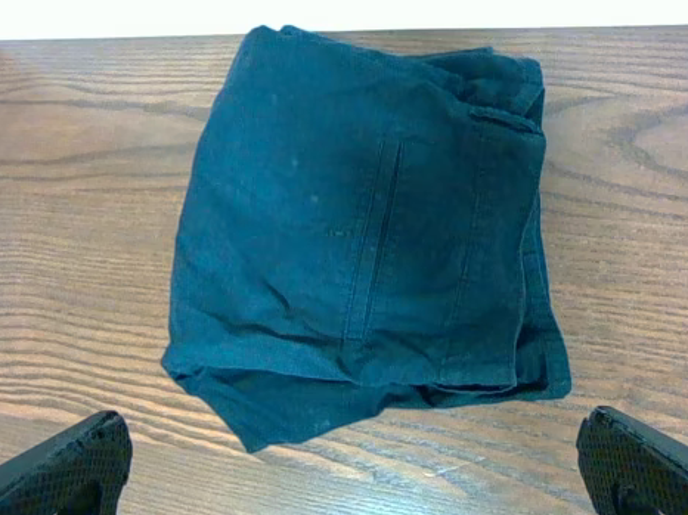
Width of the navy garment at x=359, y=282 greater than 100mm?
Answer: yes
